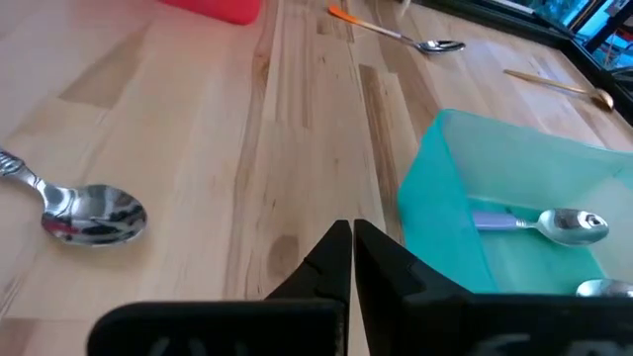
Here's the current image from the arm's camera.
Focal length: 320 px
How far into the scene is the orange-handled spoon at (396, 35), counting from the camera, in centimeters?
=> 39.6 cm
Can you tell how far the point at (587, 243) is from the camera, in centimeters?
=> 23.6 cm
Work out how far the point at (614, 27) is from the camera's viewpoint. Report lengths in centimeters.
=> 262.8 cm
